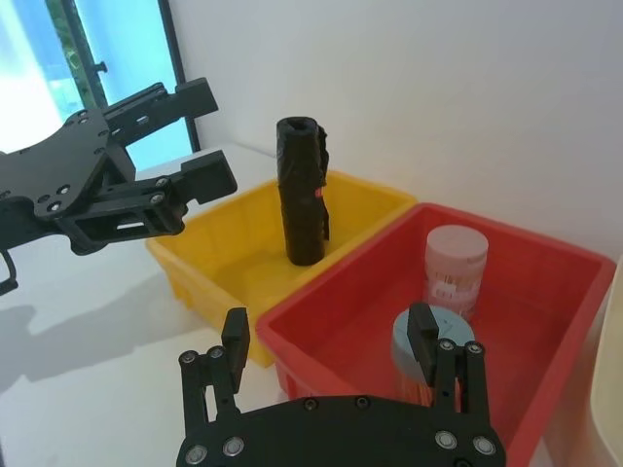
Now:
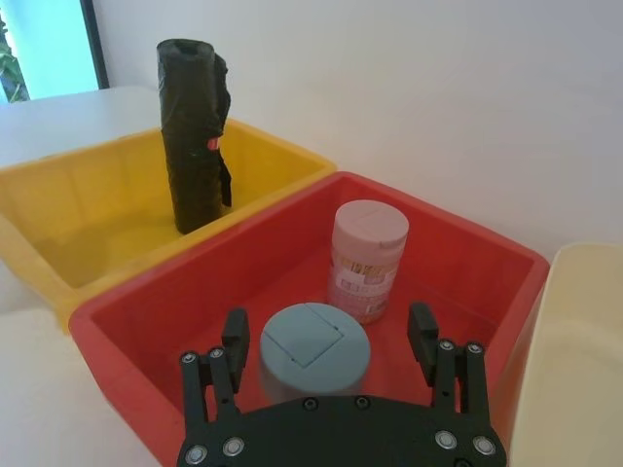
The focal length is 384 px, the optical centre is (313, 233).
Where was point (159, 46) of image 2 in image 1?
[278, 124]
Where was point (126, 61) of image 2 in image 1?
[214, 125]
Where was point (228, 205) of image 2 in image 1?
[327, 239]
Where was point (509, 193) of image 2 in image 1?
[574, 205]
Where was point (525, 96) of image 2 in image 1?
[576, 125]
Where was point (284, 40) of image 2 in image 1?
[357, 97]
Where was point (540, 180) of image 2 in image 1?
[601, 192]
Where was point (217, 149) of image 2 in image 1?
[321, 196]
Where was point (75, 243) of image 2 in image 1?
[216, 279]
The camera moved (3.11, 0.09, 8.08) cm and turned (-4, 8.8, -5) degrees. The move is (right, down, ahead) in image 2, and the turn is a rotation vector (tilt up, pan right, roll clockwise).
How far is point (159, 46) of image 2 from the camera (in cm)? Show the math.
In image 1: (278, 124)
Lens distortion: small
Corrected for the turn = (278, 124) rotated by (4, -8.8, 5) degrees = (227, 86)
Parallax in x = 227 − 159 = 68 px
Pixels from centre = 227 − 313 = -86 px
Depth = (focal length × move right − pixels from centre × move ahead) / parallax = (384 × 3.11 − (-86) × 8.08) / 68 = (1194.24 − (-694.88)) / 68 = 1889.12 / 68 = 27.8 cm
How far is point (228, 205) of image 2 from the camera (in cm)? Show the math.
In image 1: (327, 239)
Lens distortion: small
Corrected for the turn = (327, 239) rotated by (4, -8.8, 5) degrees = (268, 211)
Parallax in x = 268 − 228 = 40 px
Pixels from centre = 268 − 313 = -45 px
Depth = (focal length × move right − pixels from centre × move ahead) / parallax = (384 × 3.11 − (-45) × 8.08) / 40 = (1194.24 − (-363.6)) / 40 = 1557.84 / 40 = 38.9 cm
